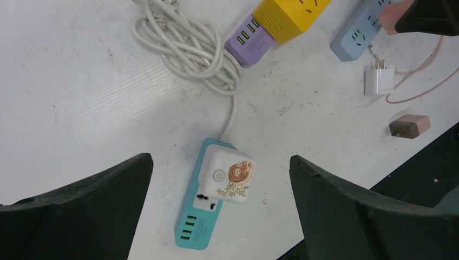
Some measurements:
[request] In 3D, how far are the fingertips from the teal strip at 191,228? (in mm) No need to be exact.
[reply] 221 mm
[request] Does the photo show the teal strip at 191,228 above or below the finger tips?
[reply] below
